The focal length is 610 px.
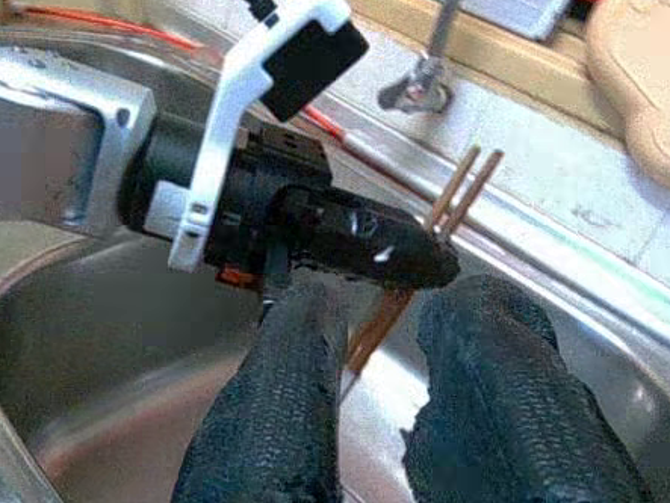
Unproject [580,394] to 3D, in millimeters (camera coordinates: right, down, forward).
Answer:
(28, 16, 69)

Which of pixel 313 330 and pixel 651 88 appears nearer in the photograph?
pixel 313 330

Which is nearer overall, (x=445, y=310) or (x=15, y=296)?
(x=445, y=310)

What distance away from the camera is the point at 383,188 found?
549 millimetres

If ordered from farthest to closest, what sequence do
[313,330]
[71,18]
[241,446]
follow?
1. [71,18]
2. [313,330]
3. [241,446]

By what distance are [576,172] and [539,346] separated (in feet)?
1.576

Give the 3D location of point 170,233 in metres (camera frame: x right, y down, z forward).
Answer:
(-0.061, -0.007, 0.224)

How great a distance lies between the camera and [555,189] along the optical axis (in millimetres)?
528

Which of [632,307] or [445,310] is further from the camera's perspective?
[632,307]

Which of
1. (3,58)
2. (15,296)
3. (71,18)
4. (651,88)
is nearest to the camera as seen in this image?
(3,58)

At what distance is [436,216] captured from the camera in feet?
0.881

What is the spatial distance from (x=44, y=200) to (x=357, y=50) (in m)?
0.123

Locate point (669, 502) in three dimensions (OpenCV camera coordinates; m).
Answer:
(0.185, 0.139, 0.337)

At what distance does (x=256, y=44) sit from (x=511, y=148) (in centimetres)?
39.0

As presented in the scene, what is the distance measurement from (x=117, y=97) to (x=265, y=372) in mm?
171

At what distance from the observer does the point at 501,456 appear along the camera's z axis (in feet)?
0.211

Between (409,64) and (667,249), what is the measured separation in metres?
0.289

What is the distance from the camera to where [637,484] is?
60 millimetres

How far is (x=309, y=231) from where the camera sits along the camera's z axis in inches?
9.10

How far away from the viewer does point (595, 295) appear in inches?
18.91

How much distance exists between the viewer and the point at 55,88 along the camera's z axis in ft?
0.671

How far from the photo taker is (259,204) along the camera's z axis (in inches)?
8.86

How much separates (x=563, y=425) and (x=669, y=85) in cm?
47.2
